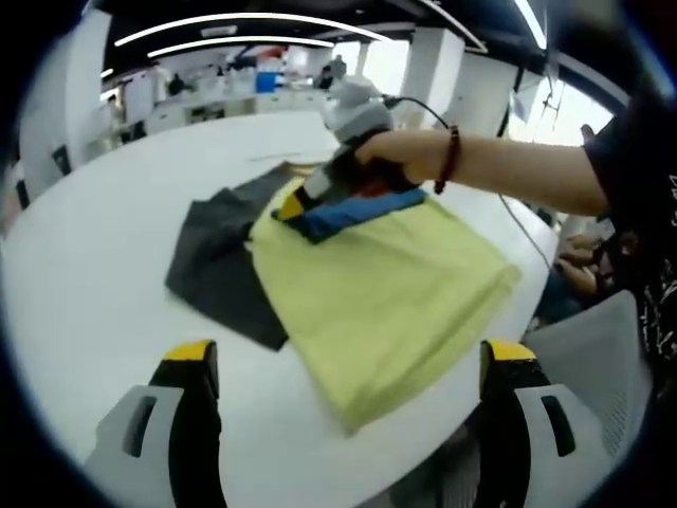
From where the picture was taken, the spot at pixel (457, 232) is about 13.8in away.
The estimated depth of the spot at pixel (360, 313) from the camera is 8.3in.
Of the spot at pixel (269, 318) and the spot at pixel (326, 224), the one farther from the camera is the spot at pixel (326, 224).
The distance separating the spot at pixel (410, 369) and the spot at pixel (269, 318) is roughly 5.4in.
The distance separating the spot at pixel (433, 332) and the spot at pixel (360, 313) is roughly 3.0in.
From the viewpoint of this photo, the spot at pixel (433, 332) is 7.9in away.
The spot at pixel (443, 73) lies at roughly 116.9in from the camera.
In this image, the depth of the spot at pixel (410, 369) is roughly 6.8in.
